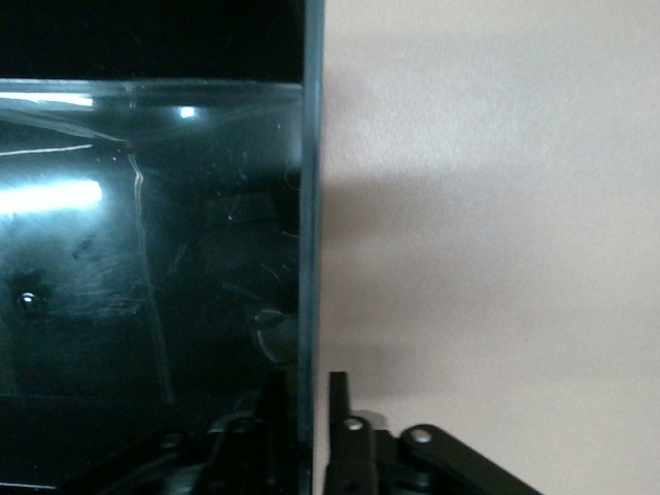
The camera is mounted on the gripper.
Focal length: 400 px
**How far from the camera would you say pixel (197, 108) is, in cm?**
19.6 centimetres

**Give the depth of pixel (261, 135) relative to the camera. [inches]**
7.7 inches

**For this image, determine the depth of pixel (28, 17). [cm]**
13.4 centimetres

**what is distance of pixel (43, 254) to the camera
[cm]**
21.4 centimetres

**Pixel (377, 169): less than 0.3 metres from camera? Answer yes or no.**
Yes

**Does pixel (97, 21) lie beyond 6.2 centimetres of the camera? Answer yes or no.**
Yes

